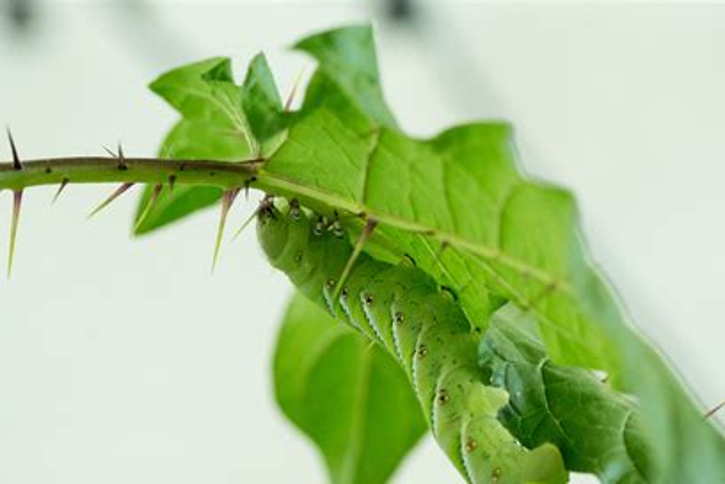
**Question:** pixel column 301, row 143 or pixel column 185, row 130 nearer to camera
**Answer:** pixel column 301, row 143

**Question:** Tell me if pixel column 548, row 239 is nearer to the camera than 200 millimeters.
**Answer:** Nope

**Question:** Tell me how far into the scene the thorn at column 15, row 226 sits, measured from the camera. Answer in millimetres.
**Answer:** 327

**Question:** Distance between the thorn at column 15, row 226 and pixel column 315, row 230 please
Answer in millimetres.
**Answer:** 63

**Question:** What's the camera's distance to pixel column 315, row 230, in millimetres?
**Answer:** 364

